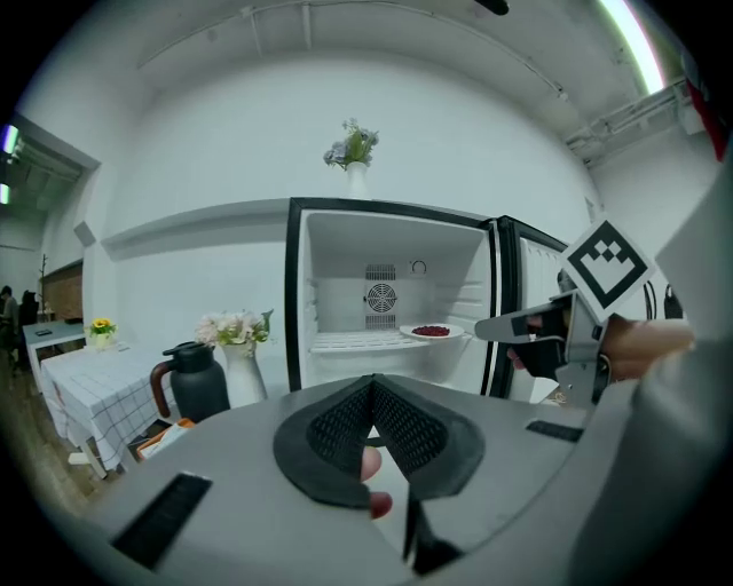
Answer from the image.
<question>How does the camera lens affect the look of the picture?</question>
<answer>It gives a wide fisheye view, with curved lines and dark corners.</answer>
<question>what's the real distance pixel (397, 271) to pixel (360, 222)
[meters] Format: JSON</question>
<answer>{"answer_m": 0.241}</answer>
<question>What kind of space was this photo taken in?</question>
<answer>It is an indoor room with plain white walls and exposed pipes along the ceiling.</answer>
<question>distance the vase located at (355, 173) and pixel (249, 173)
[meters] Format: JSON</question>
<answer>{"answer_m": 0.609}</answer>
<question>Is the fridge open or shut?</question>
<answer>The fridge is open, so its interior is visible.</answer>
